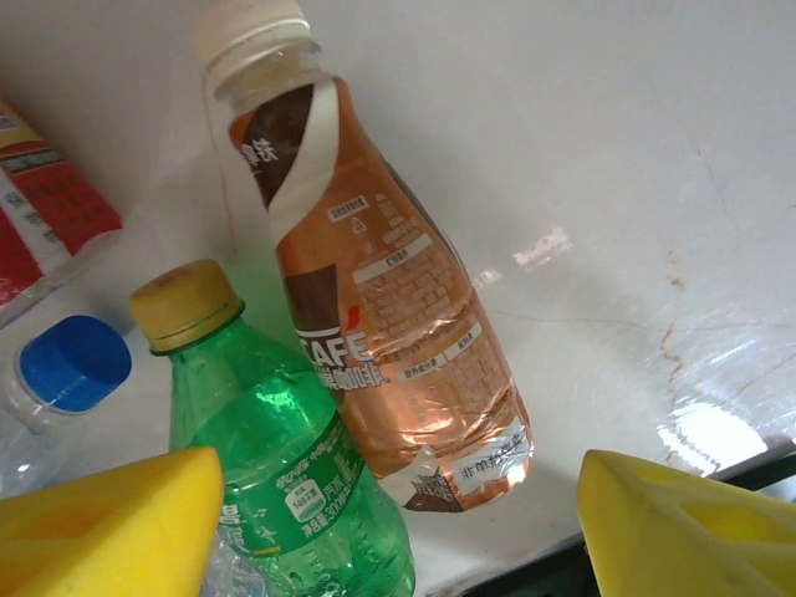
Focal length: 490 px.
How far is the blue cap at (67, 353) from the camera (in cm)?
16.7
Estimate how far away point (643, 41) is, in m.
0.157
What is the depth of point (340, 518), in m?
0.171
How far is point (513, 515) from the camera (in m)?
0.245
